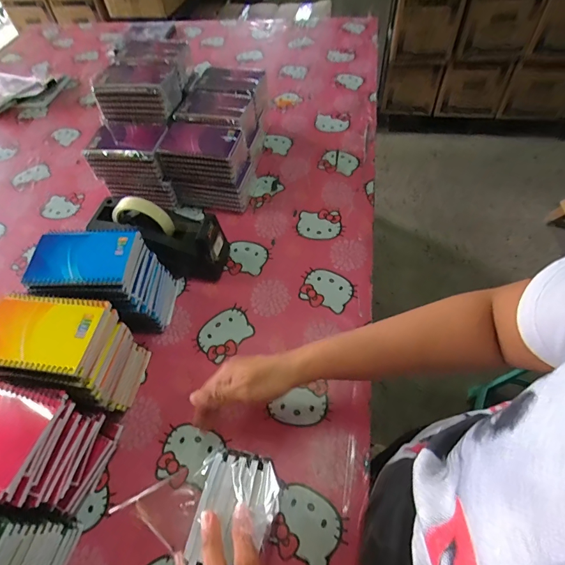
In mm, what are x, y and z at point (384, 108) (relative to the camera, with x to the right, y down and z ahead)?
(579, -987, 2129)

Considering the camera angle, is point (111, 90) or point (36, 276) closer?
point (36, 276)

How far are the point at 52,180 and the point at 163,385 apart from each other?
1.844 feet

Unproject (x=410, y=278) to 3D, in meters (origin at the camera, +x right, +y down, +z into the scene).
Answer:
(0.618, -0.016, 1.780)

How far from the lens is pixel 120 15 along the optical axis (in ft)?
6.463

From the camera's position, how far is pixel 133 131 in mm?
680

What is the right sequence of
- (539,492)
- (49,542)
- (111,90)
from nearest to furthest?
(539,492) < (49,542) < (111,90)

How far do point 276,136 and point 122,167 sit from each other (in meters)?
0.342

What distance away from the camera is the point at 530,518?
17.8 centimetres

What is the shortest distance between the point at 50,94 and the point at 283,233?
815 mm

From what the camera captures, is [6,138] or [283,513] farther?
[6,138]

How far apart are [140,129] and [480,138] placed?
1993 mm

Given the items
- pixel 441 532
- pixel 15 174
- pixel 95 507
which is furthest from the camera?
pixel 15 174

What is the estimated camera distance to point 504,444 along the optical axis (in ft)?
0.687

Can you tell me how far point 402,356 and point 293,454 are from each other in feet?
0.627

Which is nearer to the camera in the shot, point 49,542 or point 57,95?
point 49,542

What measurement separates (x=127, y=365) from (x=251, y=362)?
0.205m

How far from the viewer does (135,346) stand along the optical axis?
0.499m

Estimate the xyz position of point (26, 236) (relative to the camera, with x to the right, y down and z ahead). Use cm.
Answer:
(-48.4, -8.6, 68.3)

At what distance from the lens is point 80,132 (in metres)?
0.887

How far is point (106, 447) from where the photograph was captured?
437mm

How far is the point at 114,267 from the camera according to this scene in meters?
0.453

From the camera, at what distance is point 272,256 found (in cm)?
62.5
